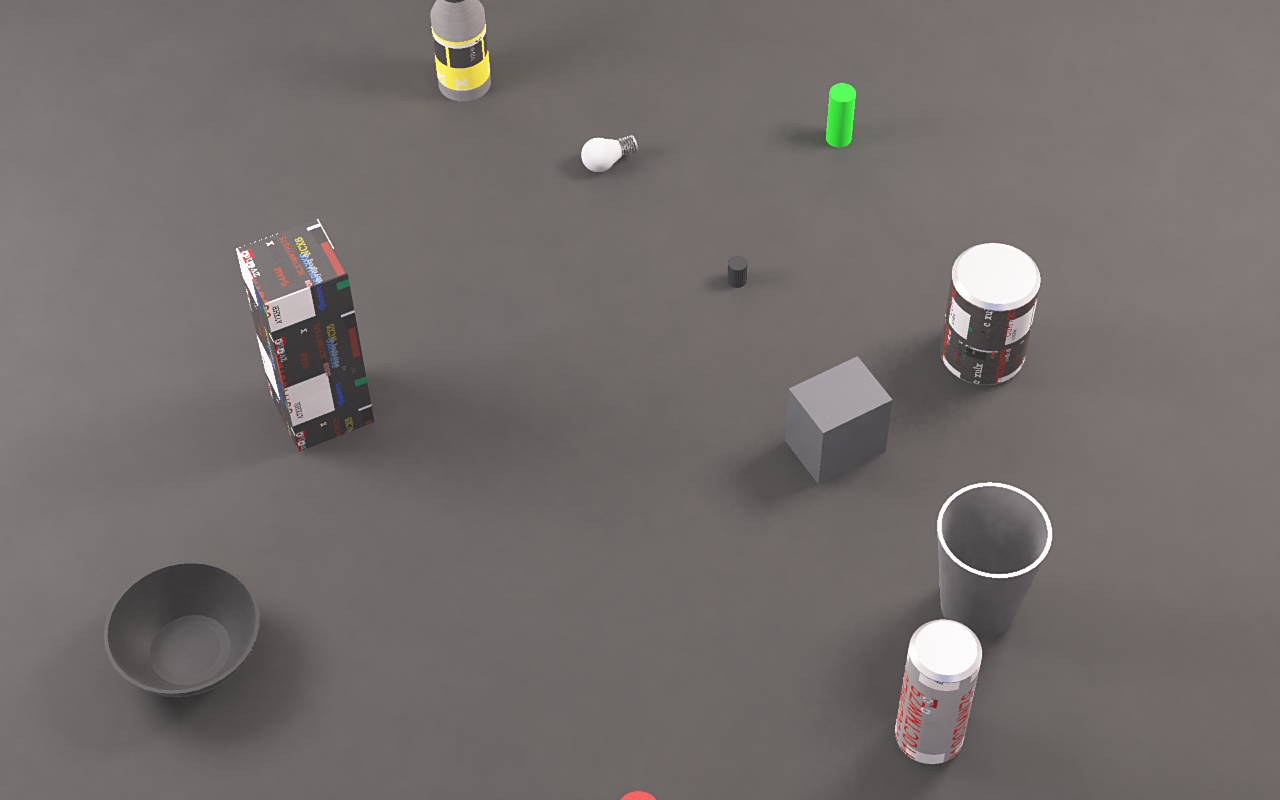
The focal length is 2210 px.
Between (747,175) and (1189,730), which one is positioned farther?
(747,175)

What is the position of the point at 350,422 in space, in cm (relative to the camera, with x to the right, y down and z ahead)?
(-24.7, 1.9, 189.1)

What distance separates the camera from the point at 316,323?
5.823ft

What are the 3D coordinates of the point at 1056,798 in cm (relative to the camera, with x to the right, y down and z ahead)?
(31.7, 30.3, 168.6)

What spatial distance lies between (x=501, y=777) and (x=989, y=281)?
1.891 feet

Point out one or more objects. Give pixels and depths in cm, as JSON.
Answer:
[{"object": "bulb", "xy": [606, 152], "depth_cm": 205.6}, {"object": "cylinder", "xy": [840, 115], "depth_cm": 206.0}]

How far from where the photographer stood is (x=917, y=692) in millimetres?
1627

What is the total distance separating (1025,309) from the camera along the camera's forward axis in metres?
1.848

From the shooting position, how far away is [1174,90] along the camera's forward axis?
213.5 centimetres

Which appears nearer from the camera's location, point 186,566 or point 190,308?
point 186,566

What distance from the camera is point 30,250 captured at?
6.655ft

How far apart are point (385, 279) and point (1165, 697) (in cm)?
77.5

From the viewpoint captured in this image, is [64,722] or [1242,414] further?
[1242,414]

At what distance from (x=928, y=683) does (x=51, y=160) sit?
1.006 metres

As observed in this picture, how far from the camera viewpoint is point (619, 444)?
1.890m

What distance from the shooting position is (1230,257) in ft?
6.587

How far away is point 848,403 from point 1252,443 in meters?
0.356

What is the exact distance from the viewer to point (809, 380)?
6.024 feet
